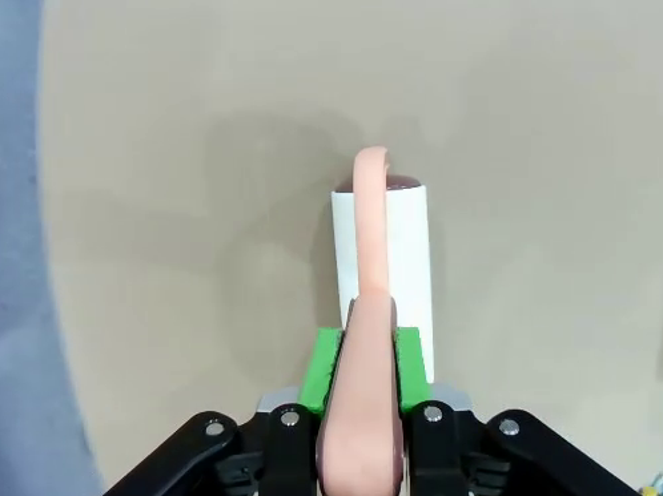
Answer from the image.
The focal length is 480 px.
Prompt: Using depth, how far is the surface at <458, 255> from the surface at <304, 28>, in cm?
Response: Just about 16 cm.

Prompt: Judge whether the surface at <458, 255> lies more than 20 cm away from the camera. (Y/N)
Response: Y

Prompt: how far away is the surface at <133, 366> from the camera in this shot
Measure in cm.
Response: Close to 22 cm.

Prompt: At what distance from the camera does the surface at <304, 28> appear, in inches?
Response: Roughly 9 in from the viewpoint.

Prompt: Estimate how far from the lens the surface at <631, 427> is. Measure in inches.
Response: Maybe 15 in.

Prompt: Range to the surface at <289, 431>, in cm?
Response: The camera is 11 cm from the surface at <289, 431>.

